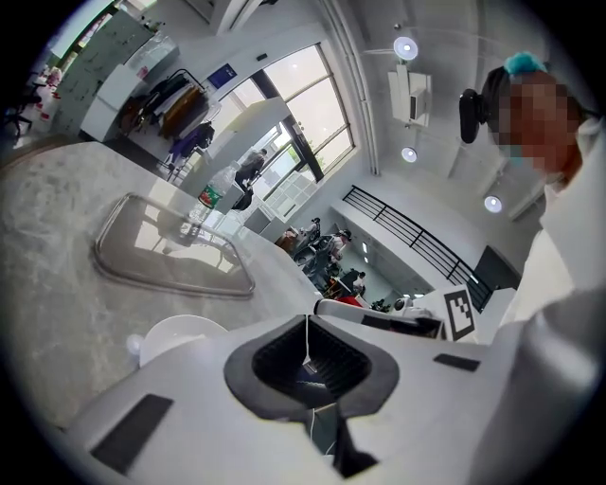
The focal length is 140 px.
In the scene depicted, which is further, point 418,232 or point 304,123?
point 418,232

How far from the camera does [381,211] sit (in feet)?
15.11

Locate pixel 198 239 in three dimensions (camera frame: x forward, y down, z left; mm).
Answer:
(345, -9, 299)

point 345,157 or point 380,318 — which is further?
point 345,157

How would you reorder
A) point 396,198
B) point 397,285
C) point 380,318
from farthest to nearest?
point 397,285 → point 396,198 → point 380,318

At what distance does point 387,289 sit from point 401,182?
14.245 ft

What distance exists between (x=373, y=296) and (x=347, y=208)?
3819mm

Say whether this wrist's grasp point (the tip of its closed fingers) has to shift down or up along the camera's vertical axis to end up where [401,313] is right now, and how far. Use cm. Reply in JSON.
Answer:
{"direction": "down", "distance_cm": 4.0}

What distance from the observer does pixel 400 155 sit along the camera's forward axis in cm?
456.4

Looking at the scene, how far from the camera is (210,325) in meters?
0.18

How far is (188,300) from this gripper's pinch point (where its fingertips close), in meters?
0.23

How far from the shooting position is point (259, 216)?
119.85 inches

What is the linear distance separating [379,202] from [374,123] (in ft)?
8.80

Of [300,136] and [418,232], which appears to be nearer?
[300,136]

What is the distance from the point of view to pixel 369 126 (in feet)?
11.73

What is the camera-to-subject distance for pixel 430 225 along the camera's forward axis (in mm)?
3723

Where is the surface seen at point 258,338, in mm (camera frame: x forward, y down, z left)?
(66, 52, 25)

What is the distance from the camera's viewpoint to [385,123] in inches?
146.62

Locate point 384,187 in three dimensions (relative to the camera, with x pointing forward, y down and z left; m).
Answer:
(4.829, -2.123, -3.047)

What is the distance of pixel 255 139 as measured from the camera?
143.1 cm

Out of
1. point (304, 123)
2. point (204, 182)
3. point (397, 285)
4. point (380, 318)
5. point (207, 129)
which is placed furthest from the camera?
point (397, 285)

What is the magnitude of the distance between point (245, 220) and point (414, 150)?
17.069ft

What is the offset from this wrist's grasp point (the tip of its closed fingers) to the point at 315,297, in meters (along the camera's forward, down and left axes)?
(0.624, 0.245, -0.049)

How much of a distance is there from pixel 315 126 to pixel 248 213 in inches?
122.12

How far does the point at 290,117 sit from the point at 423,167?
16.497 feet

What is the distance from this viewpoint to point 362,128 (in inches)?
150.34

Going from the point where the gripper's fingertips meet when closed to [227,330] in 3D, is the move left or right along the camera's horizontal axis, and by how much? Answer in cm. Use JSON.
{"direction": "left", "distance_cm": 14.8}
